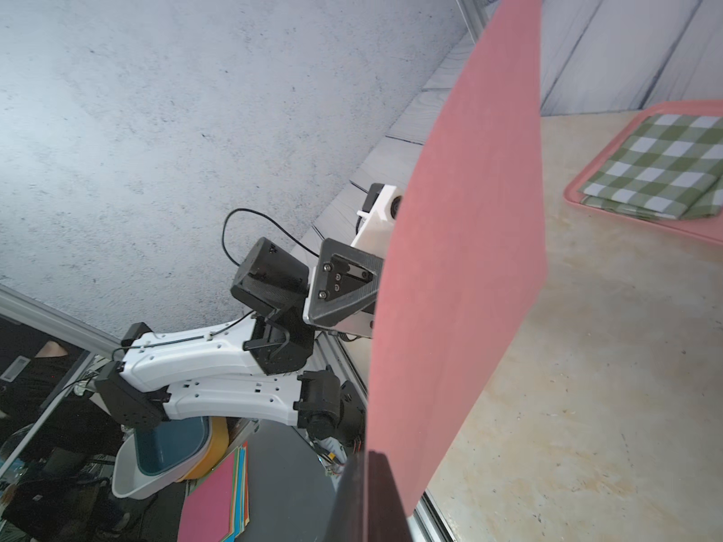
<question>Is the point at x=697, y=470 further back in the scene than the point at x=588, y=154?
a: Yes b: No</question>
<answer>b</answer>
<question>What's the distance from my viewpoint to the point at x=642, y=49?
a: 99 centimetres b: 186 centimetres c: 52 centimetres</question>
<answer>c</answer>
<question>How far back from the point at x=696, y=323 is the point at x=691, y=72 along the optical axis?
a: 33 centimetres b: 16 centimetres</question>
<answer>b</answer>
